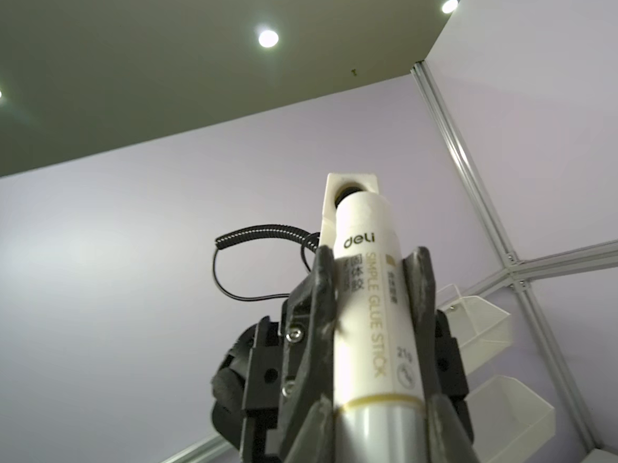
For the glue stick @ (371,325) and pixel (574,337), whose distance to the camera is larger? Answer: pixel (574,337)
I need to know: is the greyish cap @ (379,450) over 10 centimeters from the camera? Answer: nope
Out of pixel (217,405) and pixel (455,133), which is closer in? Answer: pixel (217,405)
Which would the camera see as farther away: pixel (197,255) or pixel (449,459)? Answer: pixel (197,255)
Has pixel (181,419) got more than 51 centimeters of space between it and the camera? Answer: yep
